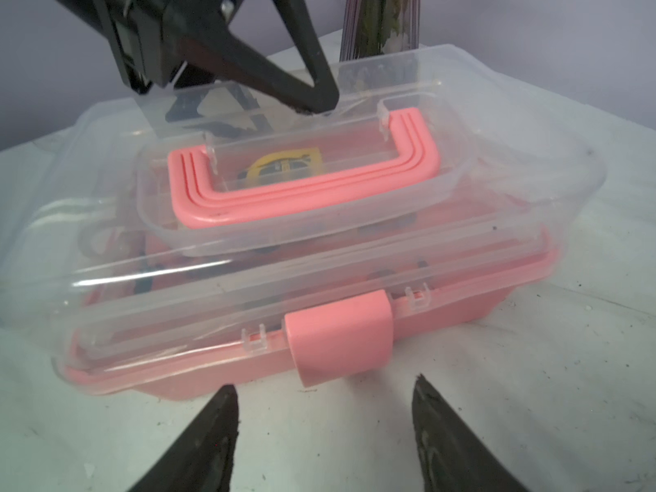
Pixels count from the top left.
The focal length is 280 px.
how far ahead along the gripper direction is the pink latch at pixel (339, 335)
Around 2.7 cm to go.
